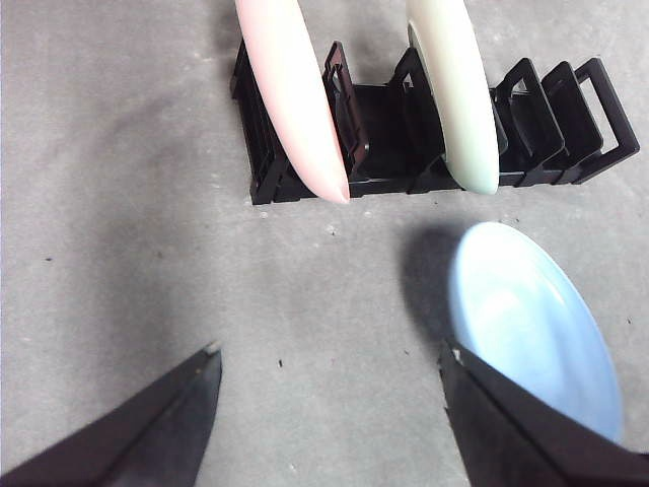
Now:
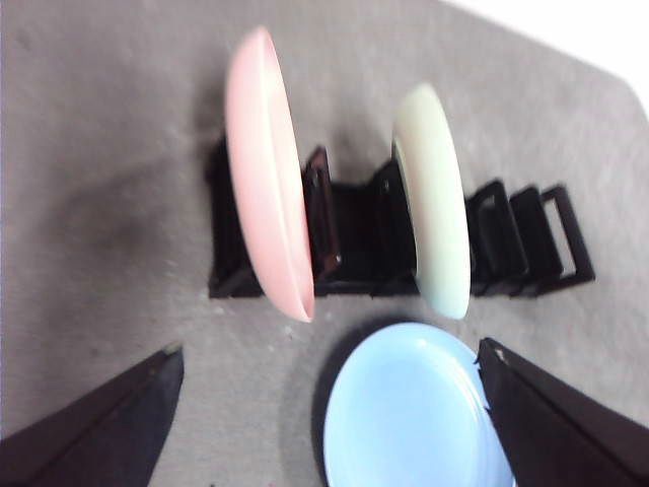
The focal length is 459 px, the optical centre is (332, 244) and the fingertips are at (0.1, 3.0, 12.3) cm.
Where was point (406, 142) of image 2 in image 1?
[420, 21]
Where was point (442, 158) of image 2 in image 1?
[455, 27]
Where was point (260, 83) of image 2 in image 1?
out of view
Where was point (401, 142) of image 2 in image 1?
[415, 22]
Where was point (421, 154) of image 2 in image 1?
[436, 31]
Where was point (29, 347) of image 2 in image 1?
[104, 254]
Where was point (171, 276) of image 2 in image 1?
[216, 187]
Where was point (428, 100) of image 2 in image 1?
out of view
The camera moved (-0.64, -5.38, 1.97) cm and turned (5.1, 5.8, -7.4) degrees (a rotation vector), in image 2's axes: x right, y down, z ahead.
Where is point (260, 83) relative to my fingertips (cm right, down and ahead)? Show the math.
In image 1: out of view, so can't triangulate
Estimated depth ~ 25.2 cm
Right of the camera = (x - centre x) * depth / focal length = (260 - 332) * 25.2 / 459 = -4.0 cm
Down from the camera = (y - centre y) * depth / focal length = (83 - 244) * 25.2 / 459 = -8.8 cm
Offset = (right, down, depth) - fingertips = (-4.0, -8.8, 25.2) - (0.1, 3.0, 12.3) = (-4.1, -11.8, 12.9) cm
Would the fingertips close on that exact spot? no
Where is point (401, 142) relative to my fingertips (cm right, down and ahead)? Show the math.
In image 1: (415, 22)
Lens distortion: small
Corrected for the turn = (415, 22) rotated by (-5.1, -5.8, 7.4) degrees = (389, 82)
Disparity in y = 82 - 142 = -60 px
Pixels from centre = 82 - 244 = -162 px
Depth = (focal length * move down - pixels from centre * move ahead) / disparity = (459 * (-5.38) - (-162) * 1.97) / (-60) = (-2469.42 - (-319.14)) / (-60) = -2150.28 / (-60) = 35.8 cm
Right of the camera = (x - centre x) * depth / focal length = (401 - 332) * 35.8 / 459 = 5.4 cm
Down from the camera = (y - centre y) * depth / focal length = (142 - 244) * 35.8 / 459 = -8.0 cm
Offset = (right, down, depth) - fingertips = (5.4, -8.0, 35.8) - (0.1, 3.0, 12.3) = (5.3, -11.0, 23.5) cm
Would the fingertips close on that exact spot? no
